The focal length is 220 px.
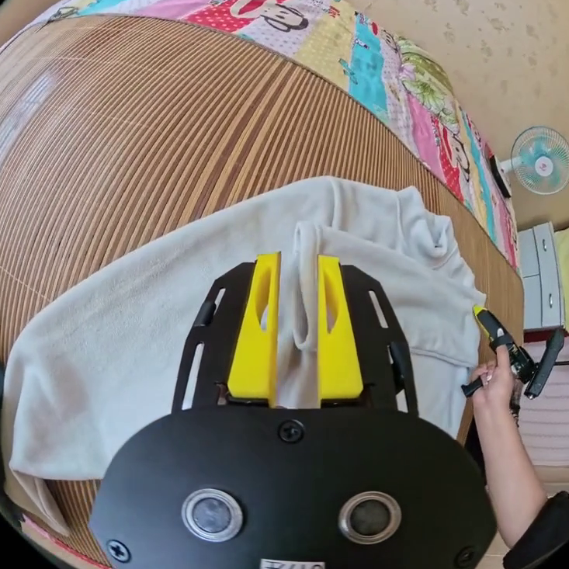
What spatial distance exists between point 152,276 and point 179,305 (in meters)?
0.029

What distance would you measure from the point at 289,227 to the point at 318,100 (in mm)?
195

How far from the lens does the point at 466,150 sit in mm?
461

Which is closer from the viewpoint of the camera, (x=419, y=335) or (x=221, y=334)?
(x=221, y=334)

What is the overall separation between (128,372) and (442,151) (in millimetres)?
681

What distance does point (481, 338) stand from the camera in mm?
358

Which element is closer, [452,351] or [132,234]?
[132,234]

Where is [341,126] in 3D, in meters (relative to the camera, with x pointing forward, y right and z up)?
(0.230, 0.071, 0.204)

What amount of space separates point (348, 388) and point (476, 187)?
739 mm

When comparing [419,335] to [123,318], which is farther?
[419,335]

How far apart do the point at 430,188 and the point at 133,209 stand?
443mm

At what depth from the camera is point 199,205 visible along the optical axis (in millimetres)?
162

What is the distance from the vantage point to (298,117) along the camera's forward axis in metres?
0.204

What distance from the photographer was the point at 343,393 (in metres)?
0.064

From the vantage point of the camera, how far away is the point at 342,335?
0.080m

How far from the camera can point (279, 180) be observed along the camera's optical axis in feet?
0.621

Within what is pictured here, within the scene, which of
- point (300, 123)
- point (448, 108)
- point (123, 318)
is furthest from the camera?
point (448, 108)

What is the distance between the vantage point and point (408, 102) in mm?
358

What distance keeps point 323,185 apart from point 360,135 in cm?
13.7

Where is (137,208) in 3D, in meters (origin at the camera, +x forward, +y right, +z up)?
(0.142, -0.115, 0.056)

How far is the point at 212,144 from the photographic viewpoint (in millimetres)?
166

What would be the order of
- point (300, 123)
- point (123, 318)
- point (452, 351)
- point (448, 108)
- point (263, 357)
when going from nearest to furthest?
point (263, 357) → point (123, 318) → point (300, 123) → point (452, 351) → point (448, 108)

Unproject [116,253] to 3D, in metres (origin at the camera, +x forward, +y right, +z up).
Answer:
(0.136, -0.126, 0.020)
